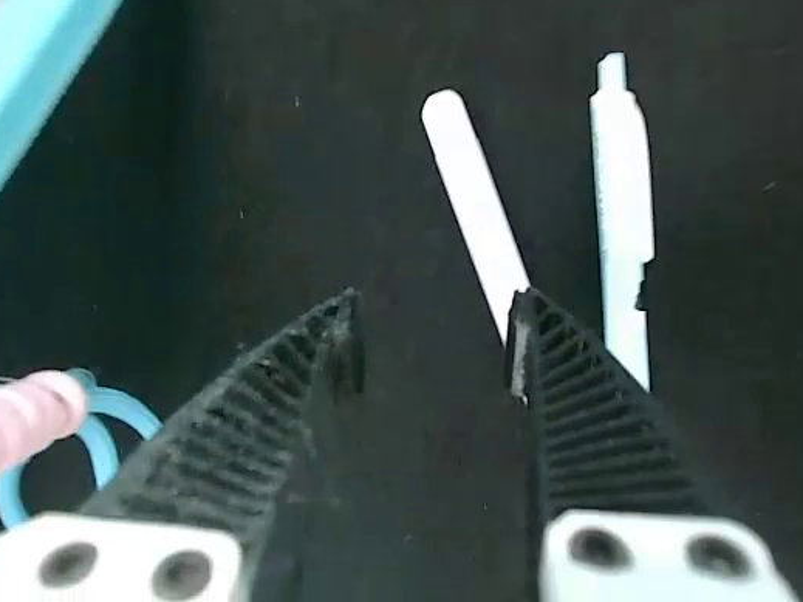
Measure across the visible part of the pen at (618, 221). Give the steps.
Actual span ≈ 1.6 cm
Opposite edges: (598, 223), (652, 219)
Span in the image = √((652 − 598)² + (223 − 219)²) = 54 px
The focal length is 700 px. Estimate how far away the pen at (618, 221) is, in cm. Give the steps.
Depth = focal length × actual span ÷ span in the image = 700 × 1.6 ÷ 54 = 20.7 cm
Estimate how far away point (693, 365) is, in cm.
21.0
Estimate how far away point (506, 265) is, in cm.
20.3
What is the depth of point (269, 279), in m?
0.202
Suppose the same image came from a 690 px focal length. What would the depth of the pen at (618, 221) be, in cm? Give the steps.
Depth = focal length × actual span ÷ span in the image = 690 × 1.6 ÷ 54 = 20.4 cm
